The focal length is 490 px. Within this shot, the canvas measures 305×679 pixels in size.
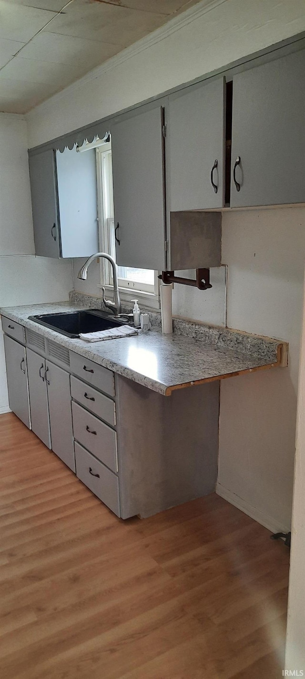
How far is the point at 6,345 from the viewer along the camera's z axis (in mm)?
3963

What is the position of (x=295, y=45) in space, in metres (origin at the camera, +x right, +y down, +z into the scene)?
(0.48, -0.99, 1.66)

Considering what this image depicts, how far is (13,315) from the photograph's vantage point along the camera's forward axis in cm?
369

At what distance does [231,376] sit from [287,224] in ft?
2.27

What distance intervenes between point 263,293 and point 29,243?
2.43 metres

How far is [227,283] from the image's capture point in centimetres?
251

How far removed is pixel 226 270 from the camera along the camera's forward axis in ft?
8.20

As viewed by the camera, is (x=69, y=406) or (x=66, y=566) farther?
(x=69, y=406)

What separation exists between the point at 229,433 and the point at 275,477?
0.37 m

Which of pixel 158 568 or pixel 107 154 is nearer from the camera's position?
pixel 158 568

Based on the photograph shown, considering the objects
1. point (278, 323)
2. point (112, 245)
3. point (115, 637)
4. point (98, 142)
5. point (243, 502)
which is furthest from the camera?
point (112, 245)

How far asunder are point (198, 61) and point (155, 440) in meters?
1.80

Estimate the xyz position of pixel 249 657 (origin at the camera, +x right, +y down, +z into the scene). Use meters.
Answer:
(0.35, 1.13, 1.76)

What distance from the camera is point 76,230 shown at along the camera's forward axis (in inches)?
145

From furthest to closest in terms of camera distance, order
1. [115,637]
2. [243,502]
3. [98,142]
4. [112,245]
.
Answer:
[112,245], [98,142], [243,502], [115,637]

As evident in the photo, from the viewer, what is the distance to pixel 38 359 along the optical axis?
3.34 meters

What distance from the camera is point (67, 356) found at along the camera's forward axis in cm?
290

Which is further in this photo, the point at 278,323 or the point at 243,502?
the point at 243,502

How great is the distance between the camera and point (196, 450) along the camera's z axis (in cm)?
271

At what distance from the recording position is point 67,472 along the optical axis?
10.3ft

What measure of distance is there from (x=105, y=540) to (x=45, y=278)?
2385 mm

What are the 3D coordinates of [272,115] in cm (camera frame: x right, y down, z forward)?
(43, -79, 175)

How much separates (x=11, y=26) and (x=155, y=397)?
6.19ft
